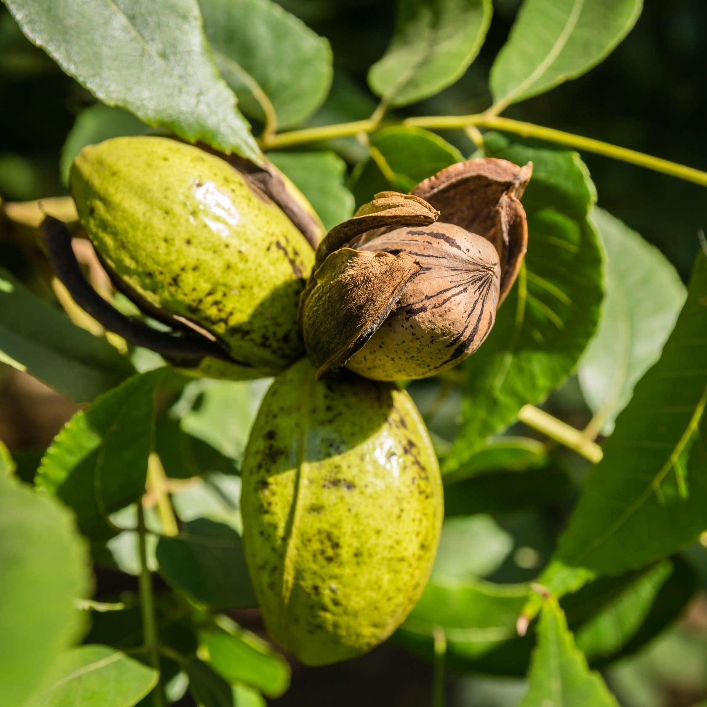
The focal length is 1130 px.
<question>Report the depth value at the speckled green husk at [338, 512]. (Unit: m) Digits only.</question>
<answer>0.169</answer>
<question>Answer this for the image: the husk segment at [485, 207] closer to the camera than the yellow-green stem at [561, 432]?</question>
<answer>yep</answer>
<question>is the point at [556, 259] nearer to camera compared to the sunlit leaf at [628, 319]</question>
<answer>yep</answer>
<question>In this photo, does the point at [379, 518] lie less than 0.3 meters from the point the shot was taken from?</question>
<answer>yep</answer>
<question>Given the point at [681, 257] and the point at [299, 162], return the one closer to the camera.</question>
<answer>point at [299, 162]</answer>
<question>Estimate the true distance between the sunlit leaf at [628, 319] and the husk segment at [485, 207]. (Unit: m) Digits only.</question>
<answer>0.087</answer>
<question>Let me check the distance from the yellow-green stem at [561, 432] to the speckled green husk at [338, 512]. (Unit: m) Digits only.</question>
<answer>0.084</answer>
